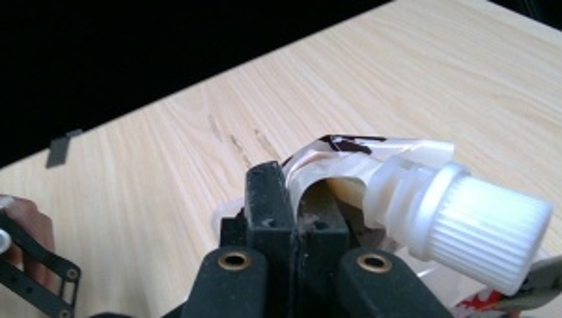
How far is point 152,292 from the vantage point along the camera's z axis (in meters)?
0.29

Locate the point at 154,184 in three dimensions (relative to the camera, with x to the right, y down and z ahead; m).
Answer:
(-0.119, 0.024, 0.368)

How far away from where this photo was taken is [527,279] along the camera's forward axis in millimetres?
115

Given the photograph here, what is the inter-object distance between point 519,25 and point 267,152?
0.31 m

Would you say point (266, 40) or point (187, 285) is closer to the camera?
point (187, 285)

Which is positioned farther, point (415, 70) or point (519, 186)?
point (415, 70)

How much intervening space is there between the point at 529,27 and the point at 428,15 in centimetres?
10.1

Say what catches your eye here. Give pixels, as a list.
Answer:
- pouch (366, 165)
- white ribbed cap (473, 227)

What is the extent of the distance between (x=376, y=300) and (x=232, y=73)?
43.5 cm

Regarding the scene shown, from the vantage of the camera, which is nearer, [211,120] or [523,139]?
[523,139]

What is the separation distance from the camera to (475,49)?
0.44 m

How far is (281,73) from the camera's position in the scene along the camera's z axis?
1.506ft

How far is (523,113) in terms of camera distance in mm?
368

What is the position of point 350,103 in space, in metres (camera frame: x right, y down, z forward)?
(0.066, -0.054, 0.407)

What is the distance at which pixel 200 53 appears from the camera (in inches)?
36.30

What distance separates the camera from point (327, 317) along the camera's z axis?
3.15 inches

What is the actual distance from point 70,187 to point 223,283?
1.232ft

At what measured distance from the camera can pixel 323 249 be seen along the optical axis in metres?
0.08
